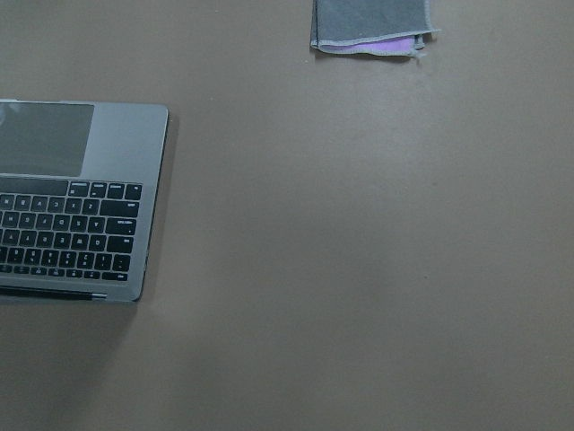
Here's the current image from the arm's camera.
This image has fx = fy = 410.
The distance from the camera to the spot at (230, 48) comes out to 477 millimeters.
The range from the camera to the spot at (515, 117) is 431 millimeters.
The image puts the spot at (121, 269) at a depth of 414 millimeters.
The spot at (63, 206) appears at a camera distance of 434 millimeters.
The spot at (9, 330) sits 417 millimeters from the camera.
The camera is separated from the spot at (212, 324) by 403 millimeters.
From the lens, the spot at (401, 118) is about 440 millimeters away.
